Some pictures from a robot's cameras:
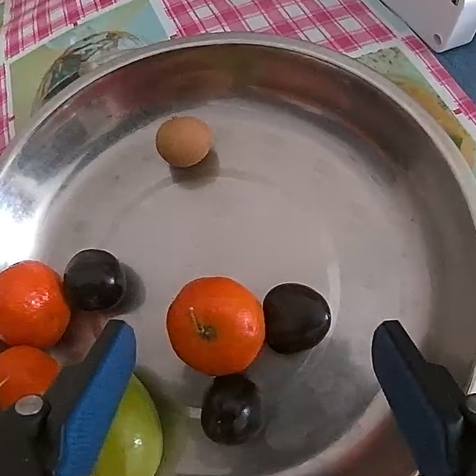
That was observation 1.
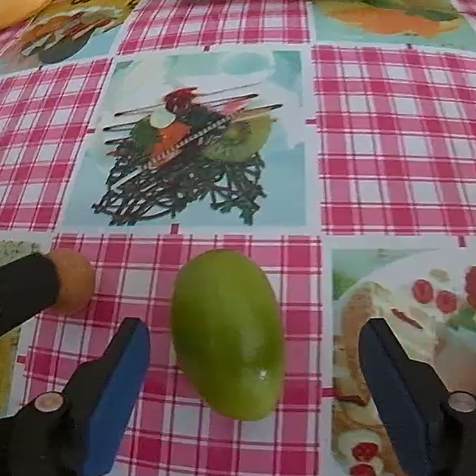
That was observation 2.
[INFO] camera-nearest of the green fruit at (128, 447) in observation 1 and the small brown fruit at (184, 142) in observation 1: the green fruit
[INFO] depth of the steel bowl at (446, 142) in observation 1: 14.4cm
